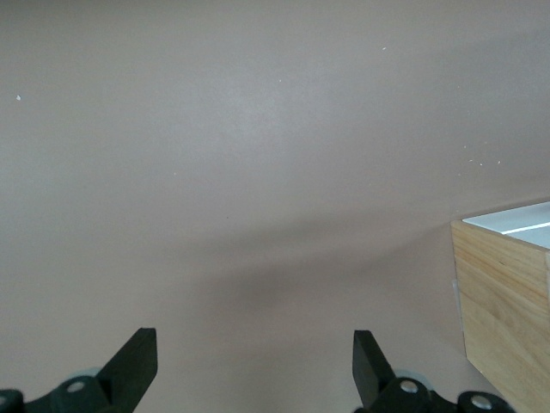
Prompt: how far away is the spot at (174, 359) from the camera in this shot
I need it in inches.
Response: 22.7 in, roughly.

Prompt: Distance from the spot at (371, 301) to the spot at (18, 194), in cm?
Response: The distance is about 60.3 cm.

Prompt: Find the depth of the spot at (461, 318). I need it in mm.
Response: That's 578 mm.

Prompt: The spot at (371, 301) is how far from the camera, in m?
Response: Roughly 0.568 m.

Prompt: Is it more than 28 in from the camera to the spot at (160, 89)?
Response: No

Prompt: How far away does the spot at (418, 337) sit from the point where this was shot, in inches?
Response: Around 22.8 in.

